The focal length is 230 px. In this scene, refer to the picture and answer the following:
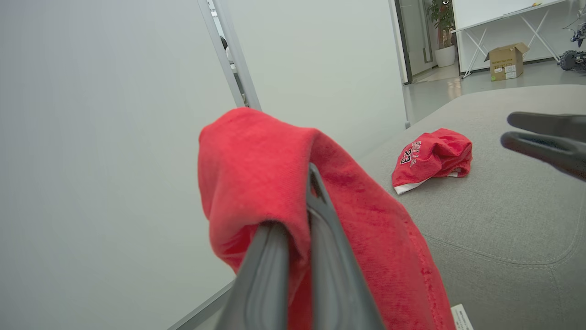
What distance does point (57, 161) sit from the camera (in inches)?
19.77

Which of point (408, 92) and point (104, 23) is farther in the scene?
point (408, 92)

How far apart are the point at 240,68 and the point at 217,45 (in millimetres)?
94

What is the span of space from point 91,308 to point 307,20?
1.165m

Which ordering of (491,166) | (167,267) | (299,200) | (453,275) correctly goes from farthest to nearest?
(167,267)
(491,166)
(453,275)
(299,200)

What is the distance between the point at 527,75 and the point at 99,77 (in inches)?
145.60

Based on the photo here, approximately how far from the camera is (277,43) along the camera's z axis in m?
0.818

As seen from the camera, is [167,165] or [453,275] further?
[167,165]

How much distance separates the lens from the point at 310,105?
928mm

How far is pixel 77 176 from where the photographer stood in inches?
20.76

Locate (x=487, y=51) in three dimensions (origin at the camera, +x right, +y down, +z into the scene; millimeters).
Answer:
(2608, -1436, 2881)

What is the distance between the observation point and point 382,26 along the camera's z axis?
1150 mm

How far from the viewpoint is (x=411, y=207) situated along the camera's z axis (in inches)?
17.97

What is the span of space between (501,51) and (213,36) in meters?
3.234

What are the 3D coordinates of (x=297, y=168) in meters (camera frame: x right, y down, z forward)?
(0.002, 0.004, 0.079)

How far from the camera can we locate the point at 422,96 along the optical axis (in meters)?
2.862

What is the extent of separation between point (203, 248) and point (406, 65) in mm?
4299

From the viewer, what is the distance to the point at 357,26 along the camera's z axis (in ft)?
3.437

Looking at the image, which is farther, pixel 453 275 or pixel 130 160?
pixel 130 160

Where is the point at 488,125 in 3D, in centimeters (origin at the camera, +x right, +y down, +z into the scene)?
(58.2, -9.8, 64.8)

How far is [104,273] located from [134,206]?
7.49 inches

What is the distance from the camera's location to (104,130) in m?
0.553

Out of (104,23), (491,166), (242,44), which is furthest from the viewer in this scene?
(242,44)
